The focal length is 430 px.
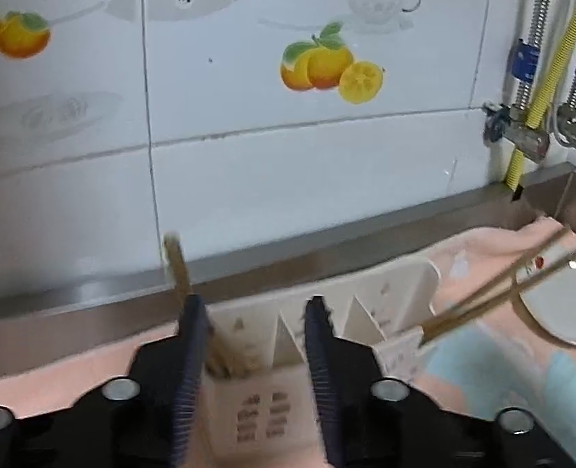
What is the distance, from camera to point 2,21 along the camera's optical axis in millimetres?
188

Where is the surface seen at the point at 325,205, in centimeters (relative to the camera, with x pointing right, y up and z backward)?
(3.5, 2.6, -39.6)

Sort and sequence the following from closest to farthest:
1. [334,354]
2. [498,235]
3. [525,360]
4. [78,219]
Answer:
[334,354] → [78,219] → [525,360] → [498,235]

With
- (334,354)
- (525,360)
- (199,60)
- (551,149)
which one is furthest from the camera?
(551,149)

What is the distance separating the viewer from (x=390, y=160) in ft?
1.33

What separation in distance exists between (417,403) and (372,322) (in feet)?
0.84

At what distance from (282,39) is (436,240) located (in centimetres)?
29.9

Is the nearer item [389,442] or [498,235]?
[389,442]

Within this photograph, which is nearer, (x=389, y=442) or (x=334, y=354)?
(x=389, y=442)

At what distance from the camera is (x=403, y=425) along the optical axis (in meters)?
0.07

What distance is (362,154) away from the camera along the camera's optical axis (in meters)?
0.38

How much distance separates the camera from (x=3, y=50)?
0.20 meters

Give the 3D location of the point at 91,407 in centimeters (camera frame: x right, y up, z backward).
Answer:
(-3.8, -3.6, -7.4)

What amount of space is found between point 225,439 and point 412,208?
30.7 centimetres

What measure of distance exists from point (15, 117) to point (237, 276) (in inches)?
8.49

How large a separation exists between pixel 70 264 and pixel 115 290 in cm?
4.3

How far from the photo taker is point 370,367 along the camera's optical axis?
9.5 cm

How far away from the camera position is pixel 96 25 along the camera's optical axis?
22.0cm

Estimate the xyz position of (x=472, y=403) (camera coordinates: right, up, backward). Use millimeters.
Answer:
(189, -174, -381)

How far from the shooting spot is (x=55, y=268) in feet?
0.99

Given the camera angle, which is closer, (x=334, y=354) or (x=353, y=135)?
(x=334, y=354)

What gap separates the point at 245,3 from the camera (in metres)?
0.26

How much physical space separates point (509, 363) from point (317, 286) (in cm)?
28.1
